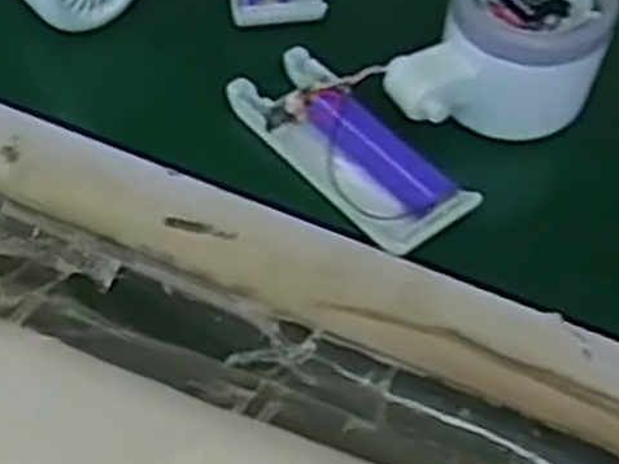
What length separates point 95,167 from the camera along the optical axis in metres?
0.398

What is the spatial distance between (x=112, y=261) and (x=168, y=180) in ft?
0.139

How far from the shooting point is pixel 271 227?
0.388 m

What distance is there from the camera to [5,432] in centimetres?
32.0

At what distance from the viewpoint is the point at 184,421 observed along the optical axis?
0.329 meters

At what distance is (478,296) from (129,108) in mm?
201

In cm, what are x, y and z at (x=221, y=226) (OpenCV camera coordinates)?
(-3.3, -0.2, 38.5)

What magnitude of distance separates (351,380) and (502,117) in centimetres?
12.9

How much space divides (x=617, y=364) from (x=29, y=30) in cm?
29.5

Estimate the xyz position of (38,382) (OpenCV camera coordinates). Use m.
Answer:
(-0.091, 0.051, 0.332)

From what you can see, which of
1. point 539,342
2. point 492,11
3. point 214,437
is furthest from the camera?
point 492,11

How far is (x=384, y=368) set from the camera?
348mm

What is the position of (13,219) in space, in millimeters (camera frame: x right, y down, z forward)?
(-113, -5, 379)

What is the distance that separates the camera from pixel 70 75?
473 millimetres

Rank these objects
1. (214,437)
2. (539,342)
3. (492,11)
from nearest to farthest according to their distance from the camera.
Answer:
(214,437) < (539,342) < (492,11)

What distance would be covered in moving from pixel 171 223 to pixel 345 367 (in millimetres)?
89

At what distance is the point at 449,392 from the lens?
0.343 m

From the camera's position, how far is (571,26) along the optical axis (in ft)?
1.288

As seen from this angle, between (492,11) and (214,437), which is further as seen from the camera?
(492,11)

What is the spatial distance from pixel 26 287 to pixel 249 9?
0.531ft

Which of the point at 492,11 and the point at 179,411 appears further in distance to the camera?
the point at 492,11

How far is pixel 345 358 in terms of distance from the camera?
13.79 inches
